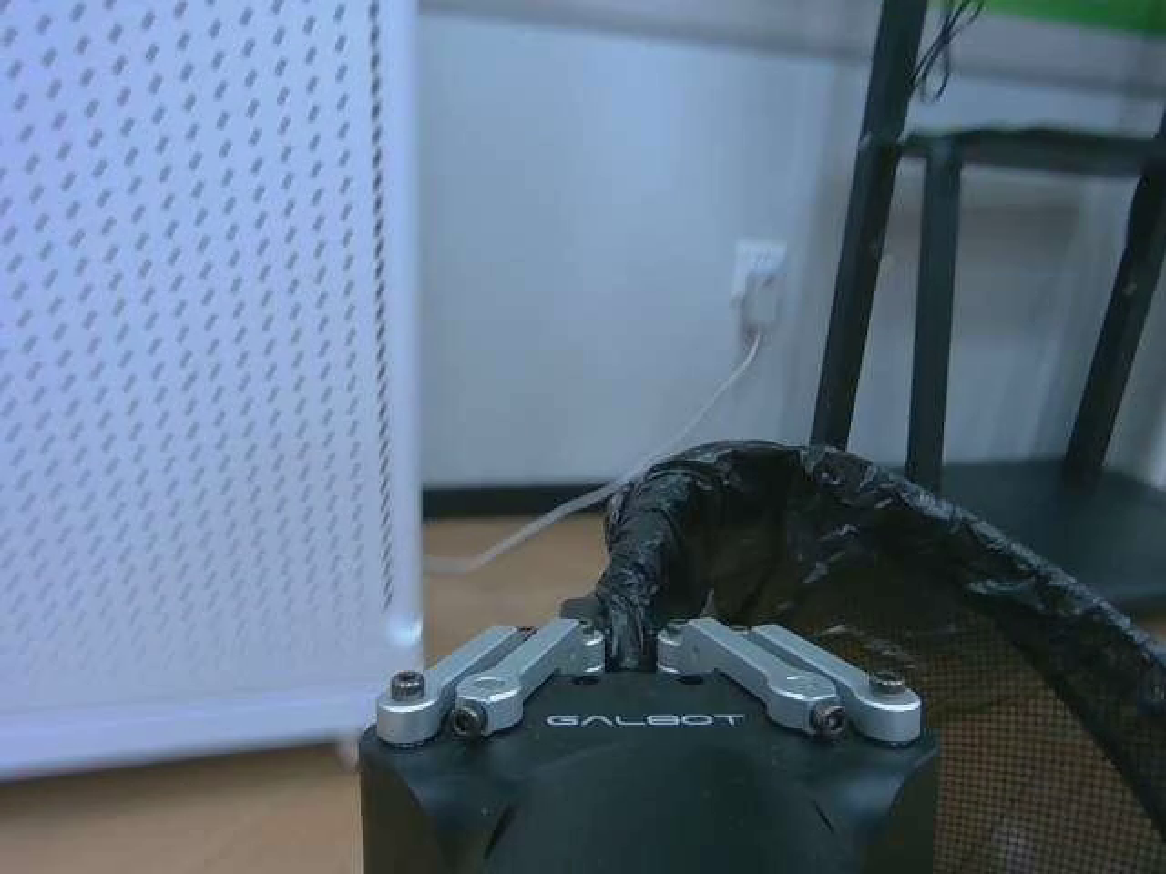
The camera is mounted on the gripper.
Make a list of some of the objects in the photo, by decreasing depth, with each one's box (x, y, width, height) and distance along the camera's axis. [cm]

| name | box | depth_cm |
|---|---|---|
| white power plug | [731, 240, 56, 90] | 106.4 |
| black metal rack | [813, 0, 353, 608] | 100.3 |
| white power cable | [423, 331, 340, 244] | 96.2 |
| white perforated metal panel | [0, 0, 421, 772] | 48.7 |

